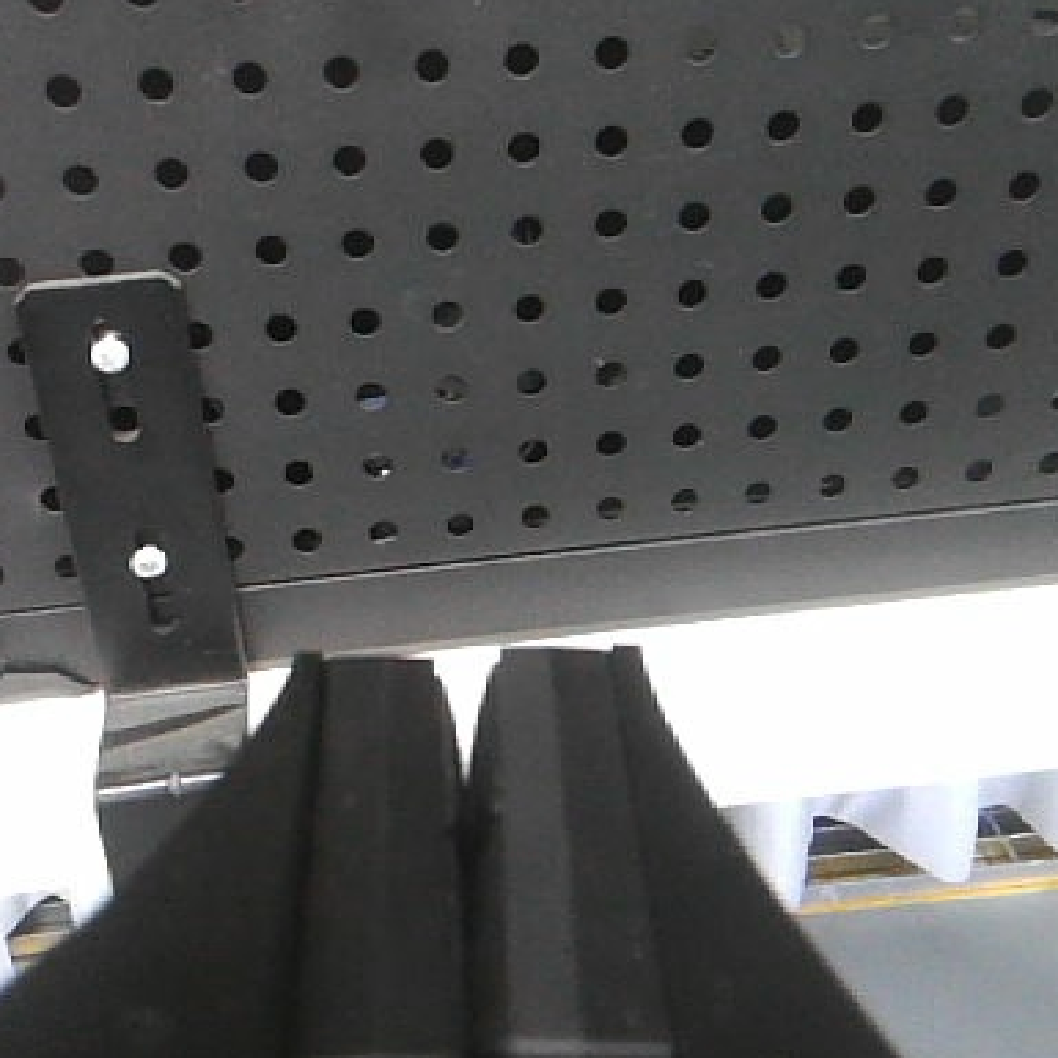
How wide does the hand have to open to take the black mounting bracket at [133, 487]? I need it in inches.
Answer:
1.2
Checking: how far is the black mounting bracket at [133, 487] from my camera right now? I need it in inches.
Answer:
10.4
